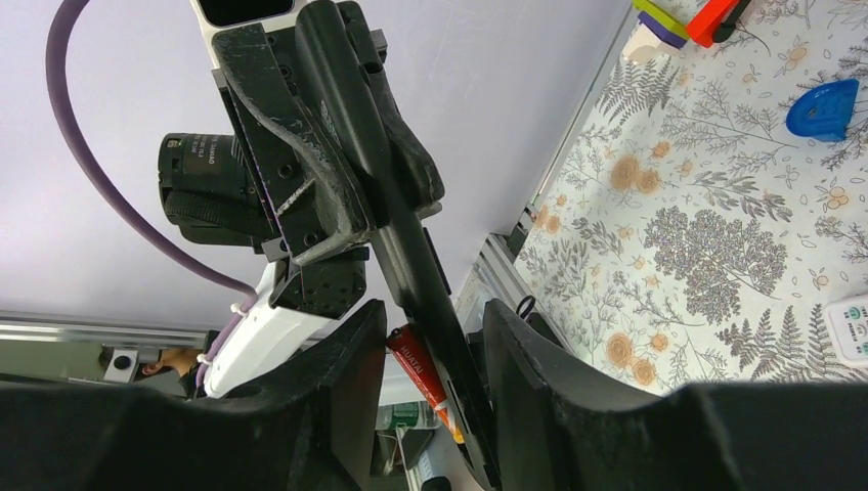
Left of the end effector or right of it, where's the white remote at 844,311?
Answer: Right
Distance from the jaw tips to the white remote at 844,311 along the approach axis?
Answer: 0.089 m
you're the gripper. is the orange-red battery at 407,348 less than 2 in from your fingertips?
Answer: Yep
